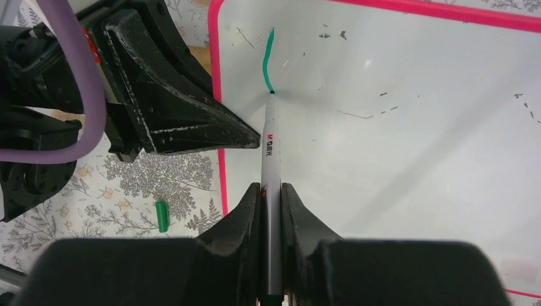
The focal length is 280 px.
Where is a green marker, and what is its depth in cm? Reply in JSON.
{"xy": [162, 208], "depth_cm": 37.5}
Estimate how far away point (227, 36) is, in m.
0.160
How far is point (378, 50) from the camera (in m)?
0.154
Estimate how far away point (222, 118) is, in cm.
19.7
